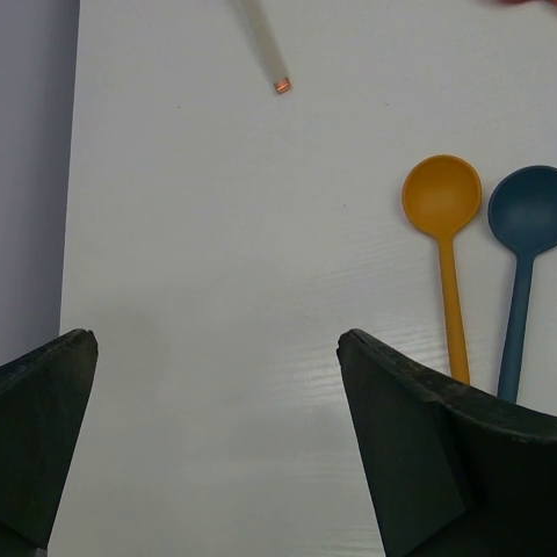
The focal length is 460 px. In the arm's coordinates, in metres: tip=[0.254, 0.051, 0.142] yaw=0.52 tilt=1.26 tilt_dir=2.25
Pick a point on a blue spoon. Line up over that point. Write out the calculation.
Blue spoon: pixel (536, 202)
Going straight down, the gripper lands at: (323, 381)
Gap right in the image ≈ 0.122 m
Gap up in the image ≈ 0.083 m
Image right, in the arm's axes = (cos(yaw), sin(yaw)) = (cos(0.52), sin(0.52)) = (0.868, 0.497)
Image up, in the arm's axes = (-sin(yaw), cos(yaw)) = (-0.497, 0.868)
Move = gap right × image right + gap up × image up = 0.122 × (0.868, 0.497) + 0.083 × (-0.497, 0.868) = (0.065, 0.133) m
Goal = tip + move = (0.254, 0.051) + (0.065, 0.133) = (0.319, 0.184) m
Distance to move = √(0.065² + 0.133²) = 0.148 m
Lined up before the move (within 0.02 m)? 0.148 ≥ 0.02, so no
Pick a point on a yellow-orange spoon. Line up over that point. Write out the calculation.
Yellow-orange spoon: pixel (441, 196)
Going straight down, the gripper lands at: (323, 381)
Gap right in the image ≈ 0.078 m
Gap up in the image ≈ 0.097 m
Image right, in the arm's axes = (cos(yaw), sin(yaw)) = (cos(0.52), sin(0.52)) = (0.868, 0.497)
Image up, in the arm's axes = (-sin(yaw), cos(yaw)) = (-0.497, 0.868)
Move = gap right × image right + gap up × image up = 0.078 × (0.868, 0.497) + 0.097 × (-0.497, 0.868) = (0.019, 0.123) m
Goal = tip + move = (0.254, 0.051) + (0.019, 0.123) = (0.273, 0.174) m
Distance to move = √(0.019² + 0.123²) = 0.124 m
Lined up before the move (within 0.02 m)? 0.124 ≥ 0.02, so no
